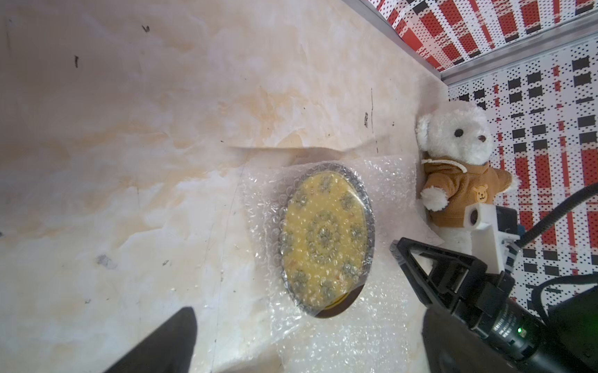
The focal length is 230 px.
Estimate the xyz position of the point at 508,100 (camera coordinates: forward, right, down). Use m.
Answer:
(0.525, 0.491, -0.189)

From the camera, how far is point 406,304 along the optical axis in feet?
1.215

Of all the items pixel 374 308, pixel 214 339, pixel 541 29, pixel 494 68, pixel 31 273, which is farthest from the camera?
pixel 494 68

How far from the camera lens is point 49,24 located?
0.141m

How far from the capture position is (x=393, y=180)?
0.373 metres

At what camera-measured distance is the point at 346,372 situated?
271 millimetres

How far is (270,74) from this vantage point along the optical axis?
237mm

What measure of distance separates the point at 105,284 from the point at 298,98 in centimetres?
21.9

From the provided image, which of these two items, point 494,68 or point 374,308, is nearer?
point 374,308

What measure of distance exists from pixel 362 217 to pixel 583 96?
0.536m

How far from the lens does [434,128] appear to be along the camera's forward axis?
42.6 centimetres

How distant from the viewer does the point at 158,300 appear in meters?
0.162

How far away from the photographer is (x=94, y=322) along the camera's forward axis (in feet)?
0.463

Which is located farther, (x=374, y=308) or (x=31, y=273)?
(x=374, y=308)

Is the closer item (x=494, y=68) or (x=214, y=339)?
(x=214, y=339)

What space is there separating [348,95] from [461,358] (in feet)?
0.983

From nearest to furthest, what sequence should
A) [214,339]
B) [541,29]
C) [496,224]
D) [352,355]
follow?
1. [214,339]
2. [496,224]
3. [352,355]
4. [541,29]

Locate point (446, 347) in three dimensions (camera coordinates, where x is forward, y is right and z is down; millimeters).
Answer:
(75, 49, 50)

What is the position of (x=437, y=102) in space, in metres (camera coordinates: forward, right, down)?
(0.524, 0.318, -0.180)

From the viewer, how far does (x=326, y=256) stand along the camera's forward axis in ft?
0.865

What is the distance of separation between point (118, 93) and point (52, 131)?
4.1cm

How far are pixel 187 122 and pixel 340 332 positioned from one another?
0.858ft

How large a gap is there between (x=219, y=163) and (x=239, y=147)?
23 millimetres
